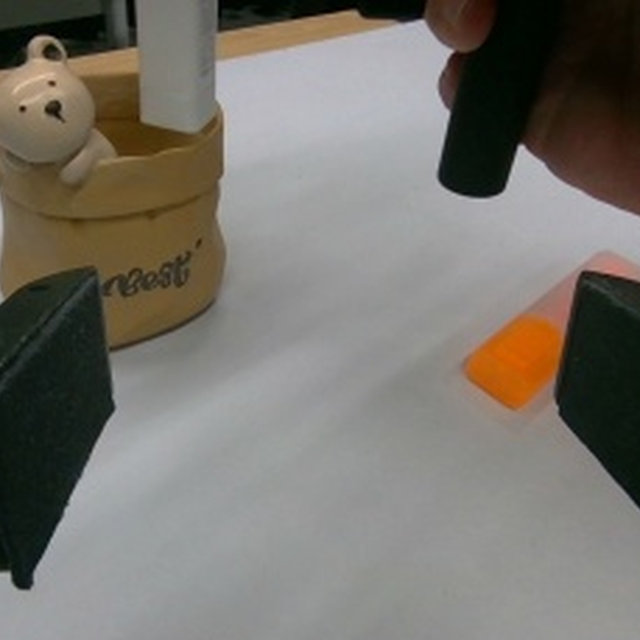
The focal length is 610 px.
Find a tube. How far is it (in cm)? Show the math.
Pixel: (174, 65)
Opposite edges: (141, 67), (213, 67)
Apparent size = 213 - 141 = 72 px
Actual size: about 2.2 cm
Depth = focal length * actual size / apparent size = 610 * 2.2 / 72 = 18.6 cm
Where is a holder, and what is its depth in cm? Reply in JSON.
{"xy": [104, 211], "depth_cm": 18.6}
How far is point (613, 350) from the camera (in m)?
0.091
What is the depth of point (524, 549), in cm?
18.6
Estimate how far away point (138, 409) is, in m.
0.211
